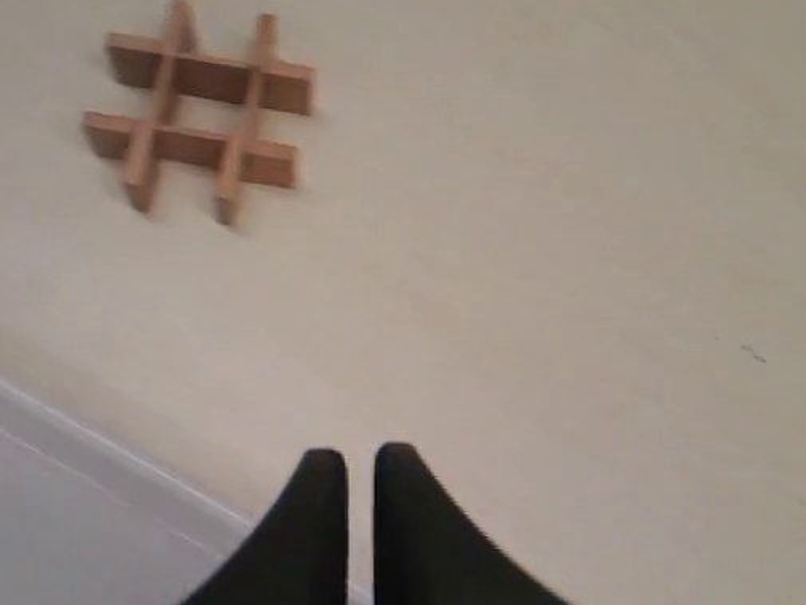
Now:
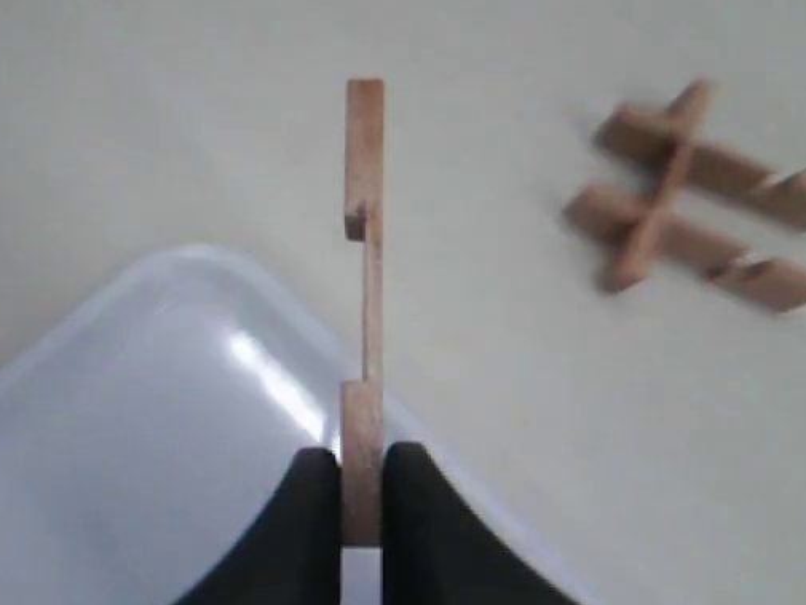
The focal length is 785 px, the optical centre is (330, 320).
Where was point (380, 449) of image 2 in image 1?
moved
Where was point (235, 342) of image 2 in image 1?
out of view
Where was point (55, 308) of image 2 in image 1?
out of view
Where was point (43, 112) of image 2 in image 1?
out of view
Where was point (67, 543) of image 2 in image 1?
out of view
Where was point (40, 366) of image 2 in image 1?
out of view
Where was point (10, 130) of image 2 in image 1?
out of view
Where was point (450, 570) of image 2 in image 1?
on the gripper
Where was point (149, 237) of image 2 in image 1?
out of view
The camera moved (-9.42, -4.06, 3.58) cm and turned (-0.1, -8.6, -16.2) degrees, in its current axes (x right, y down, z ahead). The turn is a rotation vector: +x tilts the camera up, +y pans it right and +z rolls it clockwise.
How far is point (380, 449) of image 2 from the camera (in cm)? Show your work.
In image 1: it moved, so can't triangulate
Depth by eye: about 11.0 cm
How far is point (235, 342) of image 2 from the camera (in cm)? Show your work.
In image 1: out of view, so can't triangulate
Depth by eye: about 25.0 cm
